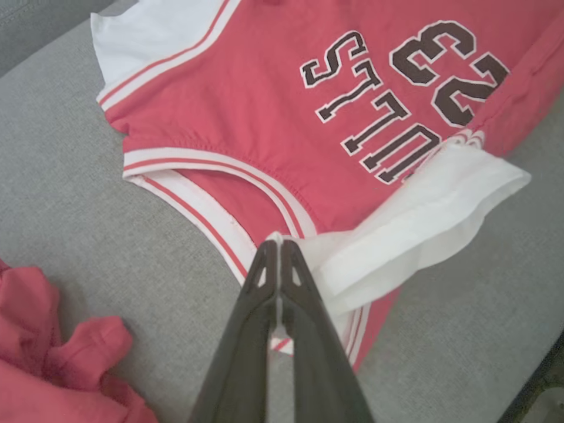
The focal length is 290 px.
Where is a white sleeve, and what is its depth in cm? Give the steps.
Location: (161, 27)
Edge pixels: (95, 50), (215, 16)
Span in pixels = sqrt((215 - 95)^2 + (50 - 16)^2) = 125 px
Physical span: about 11.0 cm
Distance = focal length * physical span / span in pixels = 290 * 11.0 / 125 = 25.5 cm
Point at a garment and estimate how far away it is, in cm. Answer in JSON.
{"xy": [284, 101], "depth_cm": 21.3}
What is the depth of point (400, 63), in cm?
22.5
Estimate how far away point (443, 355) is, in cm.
18.5
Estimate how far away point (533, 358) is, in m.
0.20
